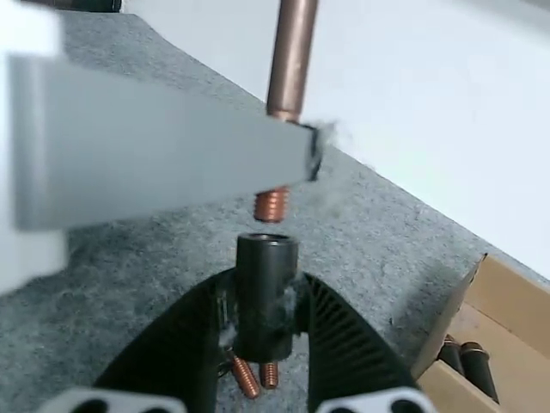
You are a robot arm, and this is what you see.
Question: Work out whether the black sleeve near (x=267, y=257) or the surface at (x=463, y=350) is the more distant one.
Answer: The surface at (x=463, y=350).

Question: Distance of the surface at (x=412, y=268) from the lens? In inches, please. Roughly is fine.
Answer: 14 inches.

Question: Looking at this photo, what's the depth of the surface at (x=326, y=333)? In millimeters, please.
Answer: 97 millimeters.

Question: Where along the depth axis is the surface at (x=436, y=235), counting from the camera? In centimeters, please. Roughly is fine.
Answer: 42 centimeters.

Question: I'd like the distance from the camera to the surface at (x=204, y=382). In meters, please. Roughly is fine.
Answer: 0.08 meters.

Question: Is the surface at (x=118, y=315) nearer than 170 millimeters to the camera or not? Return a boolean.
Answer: False

